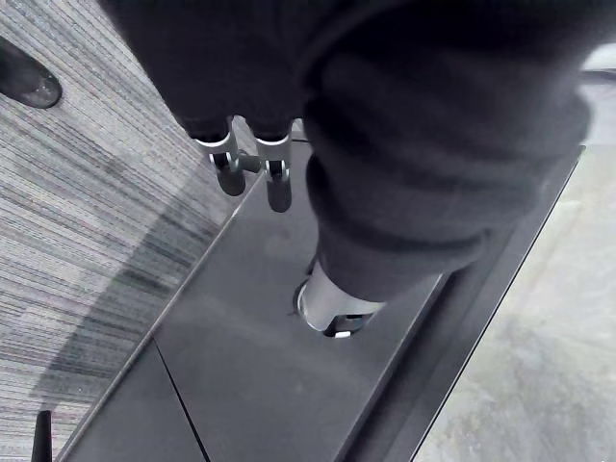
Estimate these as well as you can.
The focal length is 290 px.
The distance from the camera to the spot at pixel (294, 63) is sixty-one millimetres.
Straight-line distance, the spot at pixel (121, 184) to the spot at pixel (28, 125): one hundred fifty-two millimetres.
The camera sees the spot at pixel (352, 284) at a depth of ninety-three millimetres.
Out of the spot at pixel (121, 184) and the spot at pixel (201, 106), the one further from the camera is the spot at pixel (121, 184).
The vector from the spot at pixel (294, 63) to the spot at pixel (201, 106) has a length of thirty-seven millimetres.
